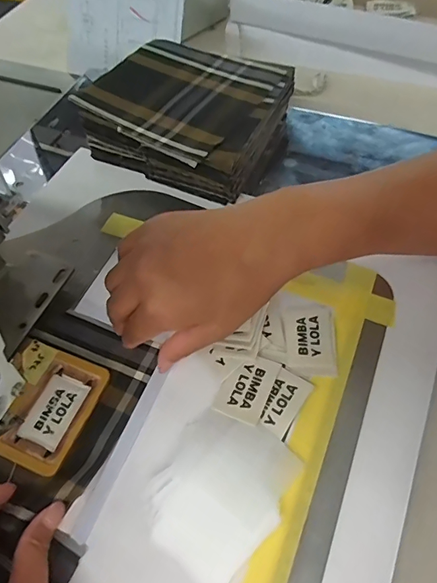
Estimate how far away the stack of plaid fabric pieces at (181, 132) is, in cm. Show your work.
Edges: (70, 93), (263, 153)
True size ≈ 20.6 cm
Apparent size = sqrt((263 - 70)^2 + (153 - 93)^2) = 202 px
Focal length ≈ 430 px
Distance from the camera = focal length * true size / apparent size = 430 * 20.6 / 202 = 43.9 cm
